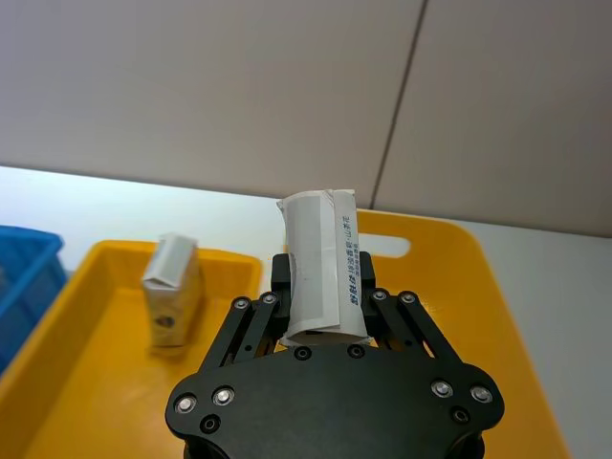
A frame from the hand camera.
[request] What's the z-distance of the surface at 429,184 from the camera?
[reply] Approx. 56.5 centimeters.
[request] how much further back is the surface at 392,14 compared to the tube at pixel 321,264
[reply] Approx. 26.4 centimeters.
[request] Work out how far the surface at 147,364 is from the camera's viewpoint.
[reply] Approx. 37.1 centimeters.
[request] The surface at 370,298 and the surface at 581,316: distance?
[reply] Approx. 49.2 centimeters.
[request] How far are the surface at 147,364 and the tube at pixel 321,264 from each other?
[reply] Approx. 29.8 centimeters.
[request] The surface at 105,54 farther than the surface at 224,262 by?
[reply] Approx. 7.7 centimeters.
